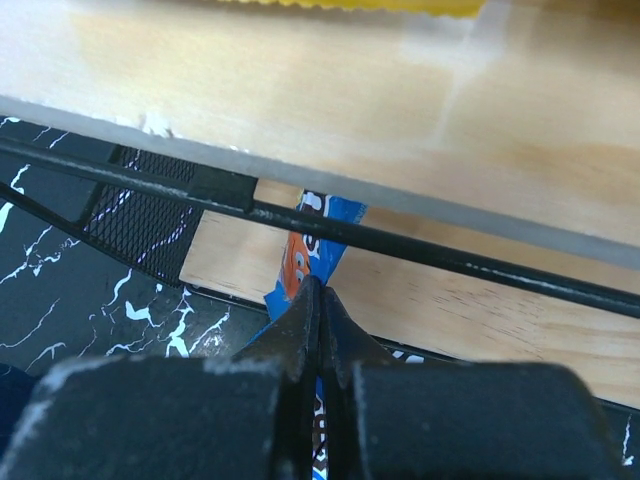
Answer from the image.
How far does the camera sit from the spot at (285, 344) in cm? Roughly is fine. Return JSON.
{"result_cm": 9}
How far is the spot at (179, 334) from me, looking through this camera in cm? Roughly is fine. Return JSON.
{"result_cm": 21}
please estimate depth for the spot at (499, 373)
In cm, please. Roughly is fine. Return JSON.
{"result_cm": 3}
what depth is the spot at (120, 271) at
In cm, please. Roughly is fine. Return JSON.
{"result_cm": 22}
Find the real distance, not the image one, between the spot at (285, 344) and the spot at (499, 373). In cm, please. Roughly is fine. Return JSON.
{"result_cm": 6}
Give me the range from the camera to the spot at (523, 255). In cm, please. Roughly is fine. Return JSON.
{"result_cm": 20}
Which is the far one, the spot at (18, 217) or the spot at (299, 16)? Return JSON.
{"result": "spot at (18, 217)"}
How long would a straight line from the spot at (120, 271) to the spot at (299, 16) be in cm? Roughly is fine. Return JSON.
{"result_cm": 20}
